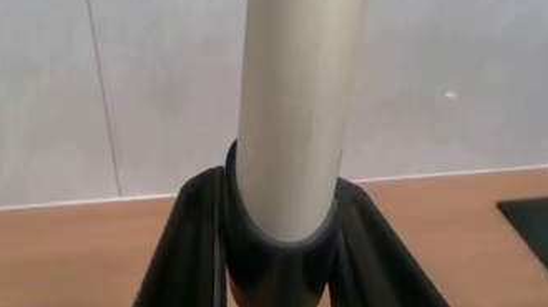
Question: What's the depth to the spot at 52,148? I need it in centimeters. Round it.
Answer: That's 71 centimeters.

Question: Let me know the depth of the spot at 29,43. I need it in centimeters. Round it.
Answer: Looks like 63 centimeters.

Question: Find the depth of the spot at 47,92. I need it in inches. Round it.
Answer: The depth is 26 inches.

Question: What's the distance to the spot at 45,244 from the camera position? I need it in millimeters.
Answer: Roughly 653 millimeters.

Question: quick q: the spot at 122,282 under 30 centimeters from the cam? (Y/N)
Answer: N.

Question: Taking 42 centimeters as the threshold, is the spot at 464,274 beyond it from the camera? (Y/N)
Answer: Y.

